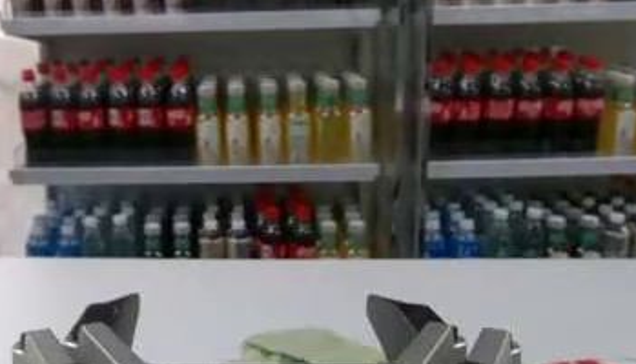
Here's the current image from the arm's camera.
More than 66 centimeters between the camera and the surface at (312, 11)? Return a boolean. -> true
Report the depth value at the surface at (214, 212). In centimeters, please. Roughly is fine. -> ~154 centimeters
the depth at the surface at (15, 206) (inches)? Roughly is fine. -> ~64 inches
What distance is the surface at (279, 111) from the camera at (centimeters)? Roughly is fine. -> ~143 centimeters
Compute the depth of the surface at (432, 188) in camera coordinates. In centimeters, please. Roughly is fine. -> ~173 centimeters
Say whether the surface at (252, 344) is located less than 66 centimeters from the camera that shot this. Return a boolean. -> true
